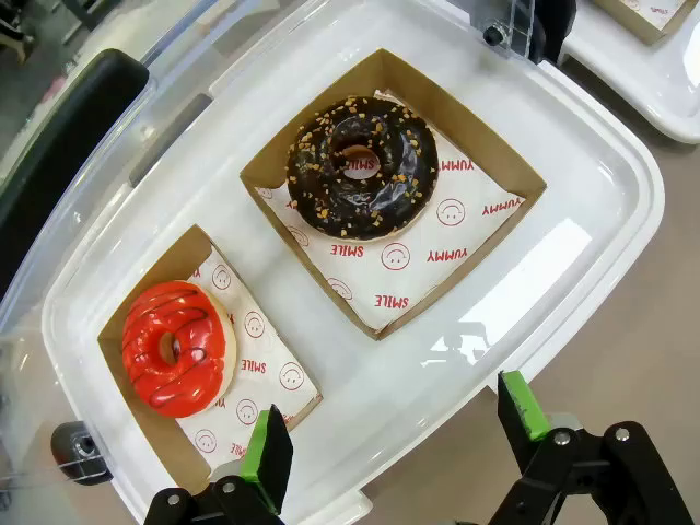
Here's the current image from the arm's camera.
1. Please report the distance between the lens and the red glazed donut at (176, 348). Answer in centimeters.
24.8
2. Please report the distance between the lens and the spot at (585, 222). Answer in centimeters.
21.6
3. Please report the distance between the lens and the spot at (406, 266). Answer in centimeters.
23.9
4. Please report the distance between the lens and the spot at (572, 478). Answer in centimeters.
8.0
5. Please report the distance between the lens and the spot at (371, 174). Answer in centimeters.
23.3
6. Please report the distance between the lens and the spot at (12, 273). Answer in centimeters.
8.1
